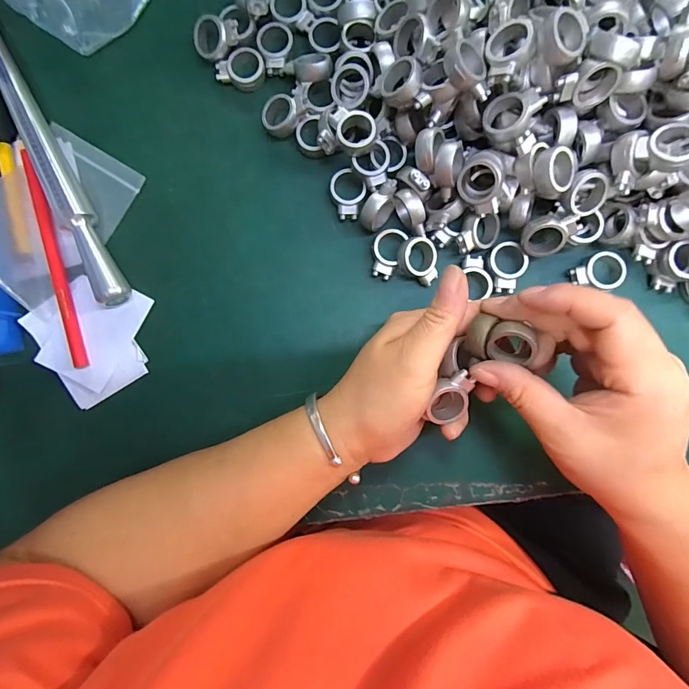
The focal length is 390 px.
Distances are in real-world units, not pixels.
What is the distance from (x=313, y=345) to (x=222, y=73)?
201 mm

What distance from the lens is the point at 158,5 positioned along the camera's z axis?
27.7cm

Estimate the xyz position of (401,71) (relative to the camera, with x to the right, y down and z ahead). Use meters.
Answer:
(0.034, -0.167, 0.239)

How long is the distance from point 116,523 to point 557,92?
34.2 cm

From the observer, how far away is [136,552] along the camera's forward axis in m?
0.196

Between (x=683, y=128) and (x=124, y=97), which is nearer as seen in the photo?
(x=683, y=128)

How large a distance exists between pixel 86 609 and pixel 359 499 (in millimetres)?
159

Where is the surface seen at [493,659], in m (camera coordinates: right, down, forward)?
(0.066, 0.142, 0.178)

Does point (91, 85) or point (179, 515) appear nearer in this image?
point (179, 515)

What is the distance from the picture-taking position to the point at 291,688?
0.468 ft

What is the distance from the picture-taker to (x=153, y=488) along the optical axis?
214mm

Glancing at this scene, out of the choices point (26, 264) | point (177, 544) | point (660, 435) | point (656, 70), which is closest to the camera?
point (660, 435)

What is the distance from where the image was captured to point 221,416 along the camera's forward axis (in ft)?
0.885

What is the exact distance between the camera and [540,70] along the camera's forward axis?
0.227 m

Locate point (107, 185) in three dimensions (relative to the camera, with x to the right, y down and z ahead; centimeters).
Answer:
(-17.0, -11.4, 27.4)

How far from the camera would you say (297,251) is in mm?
277

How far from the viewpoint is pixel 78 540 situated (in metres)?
0.200

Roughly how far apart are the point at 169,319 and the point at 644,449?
283 millimetres

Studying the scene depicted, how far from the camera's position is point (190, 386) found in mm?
274

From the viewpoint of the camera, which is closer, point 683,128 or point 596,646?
point 596,646

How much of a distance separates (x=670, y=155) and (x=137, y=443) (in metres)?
0.377

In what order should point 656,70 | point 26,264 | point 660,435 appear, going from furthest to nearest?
point 26,264, point 656,70, point 660,435

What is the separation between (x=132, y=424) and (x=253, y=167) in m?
0.201
